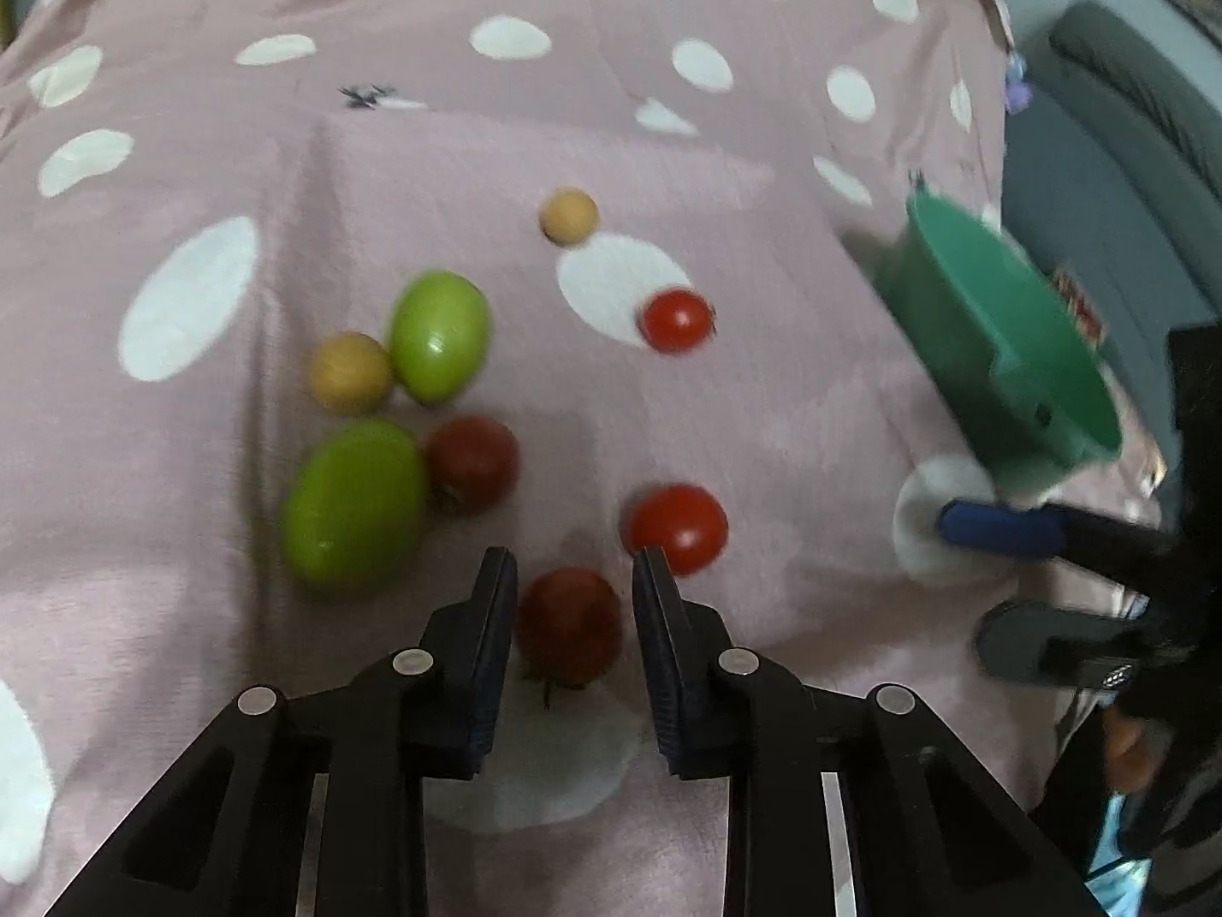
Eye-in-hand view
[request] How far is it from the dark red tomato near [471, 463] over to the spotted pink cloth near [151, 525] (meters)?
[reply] 0.094m
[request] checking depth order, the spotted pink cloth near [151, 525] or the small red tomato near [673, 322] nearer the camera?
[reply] the spotted pink cloth
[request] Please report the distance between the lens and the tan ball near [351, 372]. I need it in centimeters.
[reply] 14.6cm
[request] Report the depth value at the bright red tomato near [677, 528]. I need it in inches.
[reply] 5.8in
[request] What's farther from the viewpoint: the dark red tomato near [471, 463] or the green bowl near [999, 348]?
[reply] the green bowl
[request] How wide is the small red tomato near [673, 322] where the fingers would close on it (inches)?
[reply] 1.2in
